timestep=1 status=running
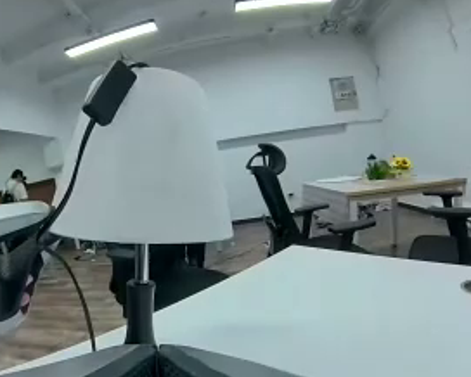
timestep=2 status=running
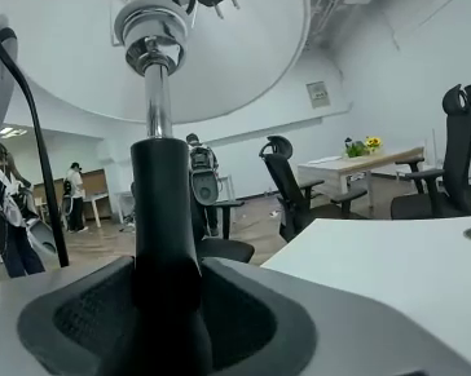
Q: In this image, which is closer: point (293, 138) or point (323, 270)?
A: Point (323, 270).
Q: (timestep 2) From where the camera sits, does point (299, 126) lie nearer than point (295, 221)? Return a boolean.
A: False
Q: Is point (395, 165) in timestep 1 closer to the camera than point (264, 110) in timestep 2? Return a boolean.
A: True
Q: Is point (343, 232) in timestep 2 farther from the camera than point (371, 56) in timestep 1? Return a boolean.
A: False
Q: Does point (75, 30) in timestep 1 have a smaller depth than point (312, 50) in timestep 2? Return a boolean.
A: True
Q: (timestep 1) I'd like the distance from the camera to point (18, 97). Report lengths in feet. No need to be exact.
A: 10 feet.
